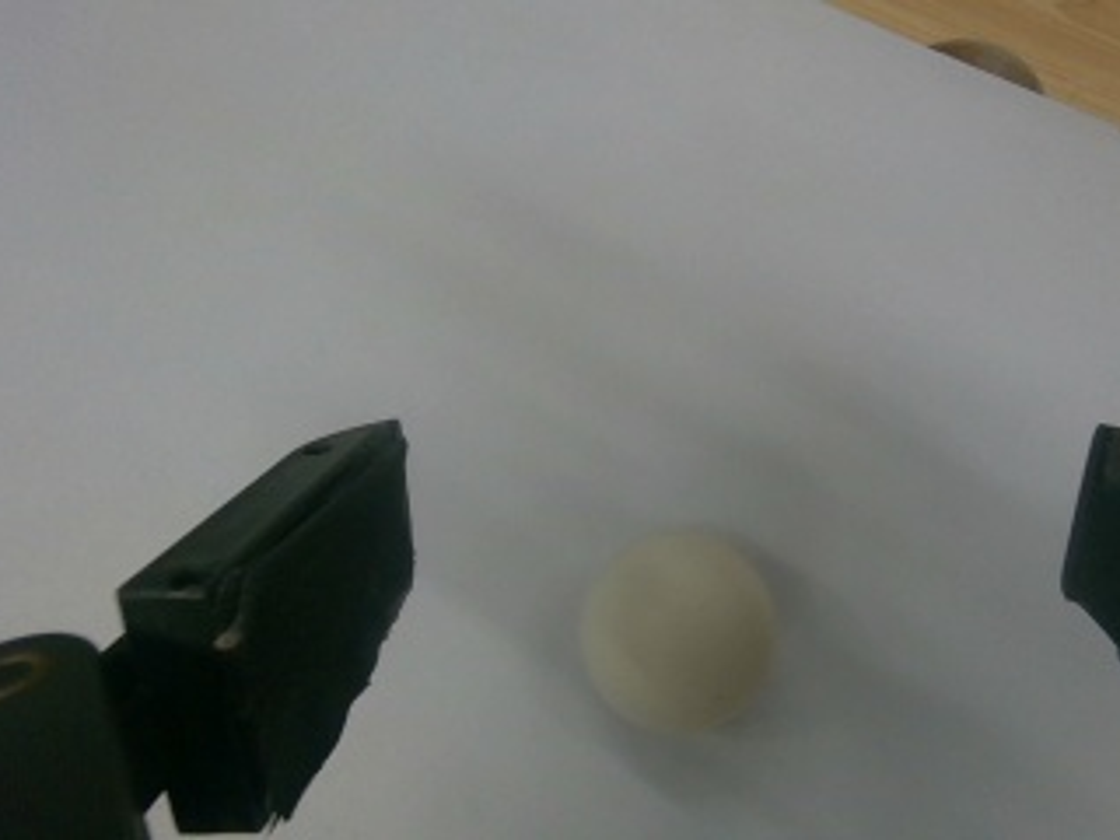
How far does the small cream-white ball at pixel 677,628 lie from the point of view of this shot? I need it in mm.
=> Depth: 173 mm.
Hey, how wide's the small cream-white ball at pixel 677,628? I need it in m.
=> 0.045 m
